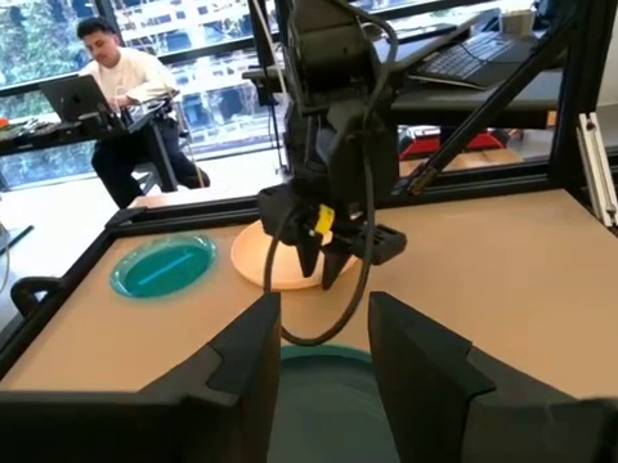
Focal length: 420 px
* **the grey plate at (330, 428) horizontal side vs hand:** Right.
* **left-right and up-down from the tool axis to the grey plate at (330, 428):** Right: 25 millimetres, down: 197 millimetres.
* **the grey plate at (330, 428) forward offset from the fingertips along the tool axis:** 157 millimetres.
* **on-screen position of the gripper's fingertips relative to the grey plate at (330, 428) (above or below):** Above.
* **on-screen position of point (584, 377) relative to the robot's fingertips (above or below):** Below.
